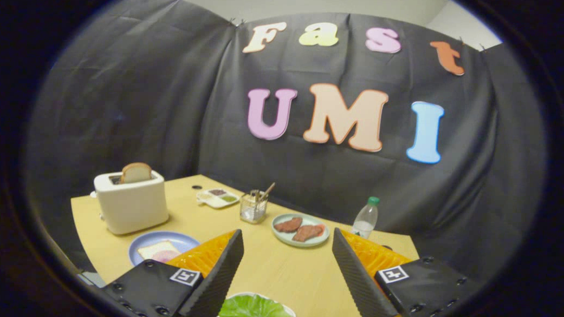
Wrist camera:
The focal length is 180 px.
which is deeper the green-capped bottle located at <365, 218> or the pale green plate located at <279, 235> the pale green plate
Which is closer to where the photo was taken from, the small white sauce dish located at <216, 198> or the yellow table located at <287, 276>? the yellow table
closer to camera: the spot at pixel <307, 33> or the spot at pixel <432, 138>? the spot at pixel <432, 138>
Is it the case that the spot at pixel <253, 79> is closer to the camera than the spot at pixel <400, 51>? no
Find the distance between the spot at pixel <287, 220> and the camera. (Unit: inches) 25.1 inches
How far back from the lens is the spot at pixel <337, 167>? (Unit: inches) 30.1 inches
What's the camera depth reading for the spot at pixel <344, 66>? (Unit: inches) 28.6 inches
